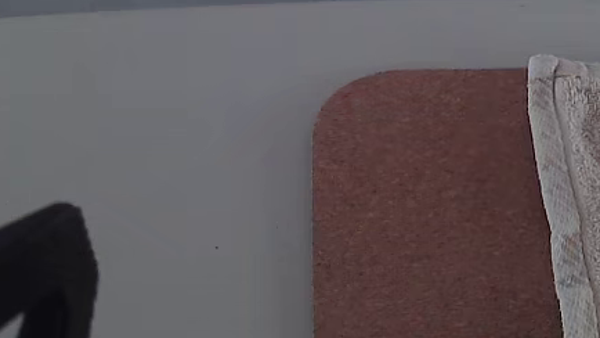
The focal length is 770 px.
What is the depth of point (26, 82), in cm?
33.6
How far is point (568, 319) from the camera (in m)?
0.274
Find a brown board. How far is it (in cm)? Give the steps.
Position in the image: (436, 281)
Edge pixels: (314, 233), (548, 229)
Size in the image = sqrt((548 - 314)^2 + (233 - 229)^2) = 234 px
True size: about 9.4 cm
Distance from the camera = focal length * true size / size in the image = 770 * 9.4 / 234 = 30.9 cm
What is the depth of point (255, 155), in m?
0.319
